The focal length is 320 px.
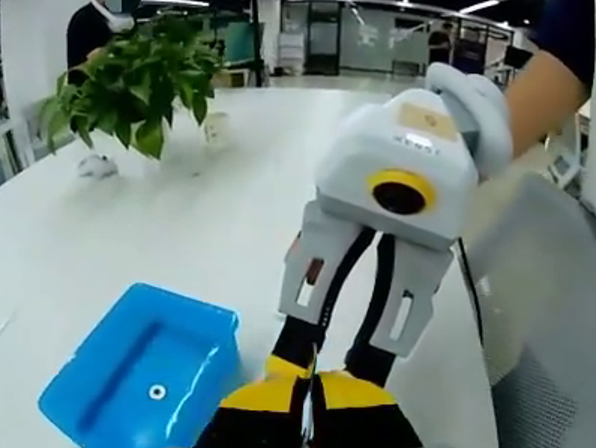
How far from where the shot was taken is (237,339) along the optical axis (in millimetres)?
295

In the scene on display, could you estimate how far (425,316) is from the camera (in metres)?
0.147

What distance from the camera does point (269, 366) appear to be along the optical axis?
0.143 meters

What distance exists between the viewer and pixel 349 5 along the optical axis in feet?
16.501

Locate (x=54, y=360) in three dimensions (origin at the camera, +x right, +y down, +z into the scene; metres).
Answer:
(-0.264, 0.145, 0.243)

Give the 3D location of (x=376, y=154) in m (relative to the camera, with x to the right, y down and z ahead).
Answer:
(0.029, -0.026, 0.113)

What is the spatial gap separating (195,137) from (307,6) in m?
5.956

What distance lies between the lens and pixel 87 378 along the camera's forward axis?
211mm

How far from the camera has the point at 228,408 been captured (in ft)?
0.258

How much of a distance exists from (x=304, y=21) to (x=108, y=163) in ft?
20.142

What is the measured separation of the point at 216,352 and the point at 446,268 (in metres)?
0.181

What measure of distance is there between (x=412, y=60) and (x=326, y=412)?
21.012ft

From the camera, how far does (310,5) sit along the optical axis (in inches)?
203.39

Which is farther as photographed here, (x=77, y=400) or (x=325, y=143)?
(x=325, y=143)

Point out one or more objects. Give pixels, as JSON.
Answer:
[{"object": "grey mesh chair", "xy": [569, 367]}]

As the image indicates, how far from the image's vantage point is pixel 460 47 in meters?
4.610

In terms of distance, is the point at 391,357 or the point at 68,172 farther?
the point at 68,172

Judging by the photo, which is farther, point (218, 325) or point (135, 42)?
point (135, 42)
